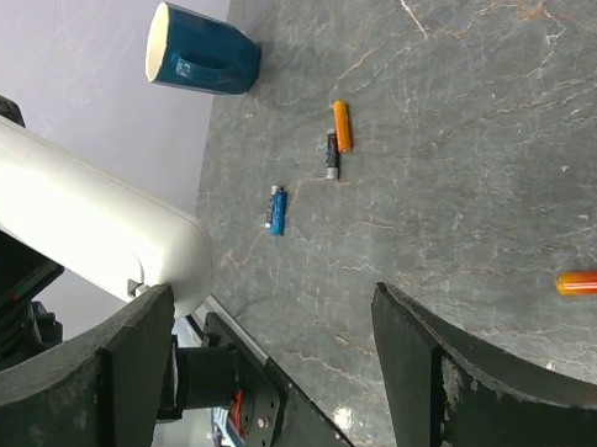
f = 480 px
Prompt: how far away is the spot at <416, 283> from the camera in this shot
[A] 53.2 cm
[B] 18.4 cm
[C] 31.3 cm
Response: C

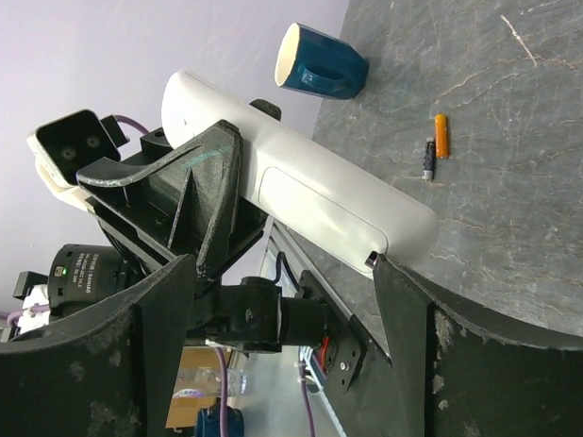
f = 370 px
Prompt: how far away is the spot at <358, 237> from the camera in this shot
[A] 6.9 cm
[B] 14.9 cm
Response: B

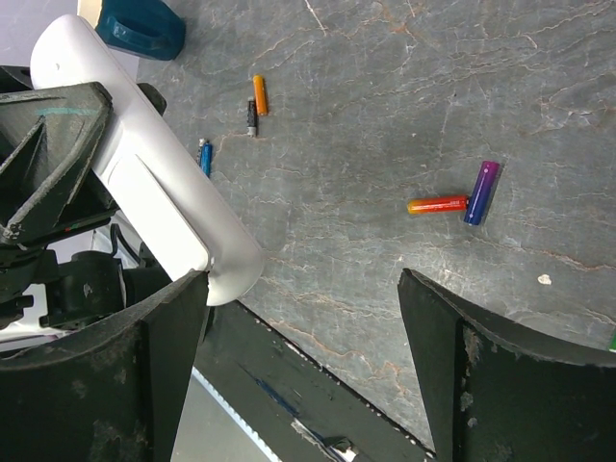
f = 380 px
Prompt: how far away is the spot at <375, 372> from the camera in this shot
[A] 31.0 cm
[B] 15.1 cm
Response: A

